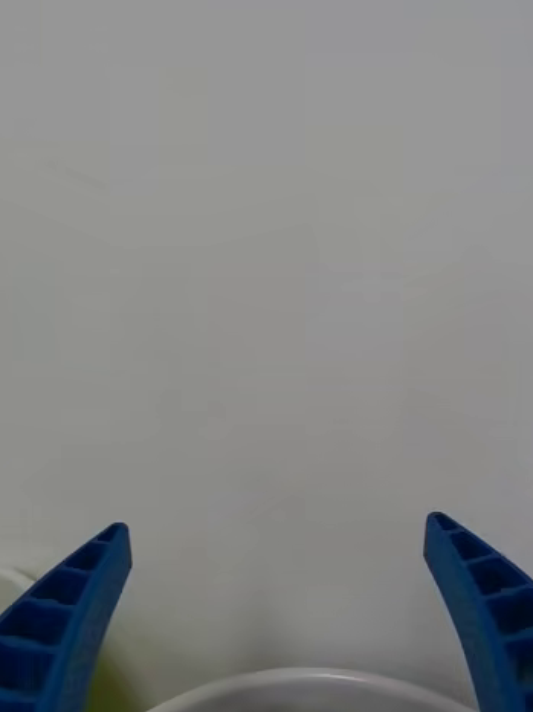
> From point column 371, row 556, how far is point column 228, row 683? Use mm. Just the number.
75
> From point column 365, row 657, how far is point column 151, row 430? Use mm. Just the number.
131
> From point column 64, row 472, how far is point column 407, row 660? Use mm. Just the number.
169
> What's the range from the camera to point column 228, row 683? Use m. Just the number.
0.233
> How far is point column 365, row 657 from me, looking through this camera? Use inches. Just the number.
9.7
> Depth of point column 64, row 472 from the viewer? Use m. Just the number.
0.272
